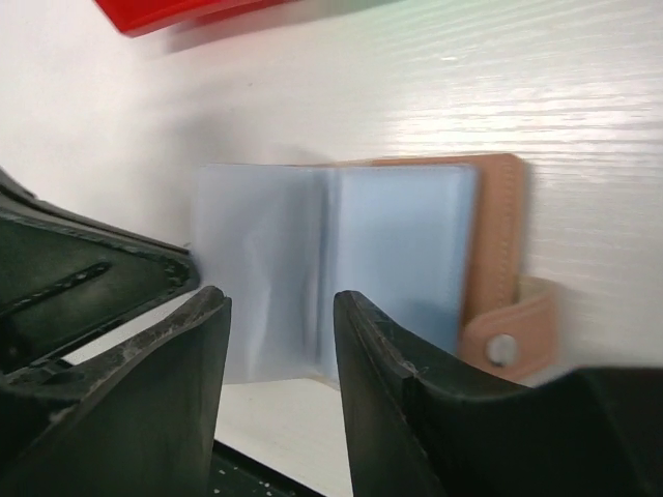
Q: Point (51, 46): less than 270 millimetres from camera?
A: No
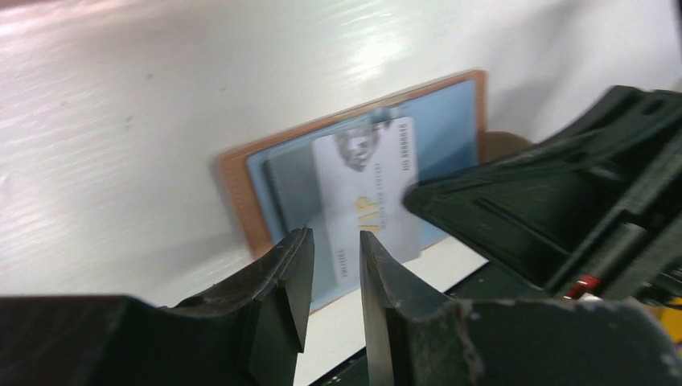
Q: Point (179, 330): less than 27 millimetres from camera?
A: No
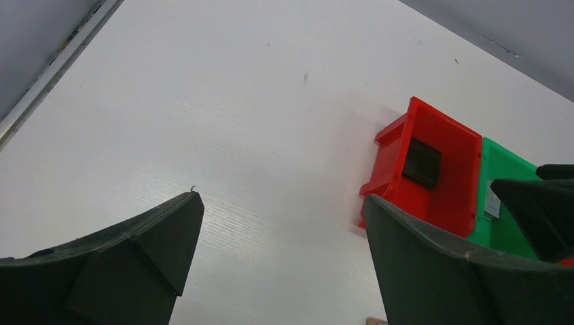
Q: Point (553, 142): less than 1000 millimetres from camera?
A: Yes
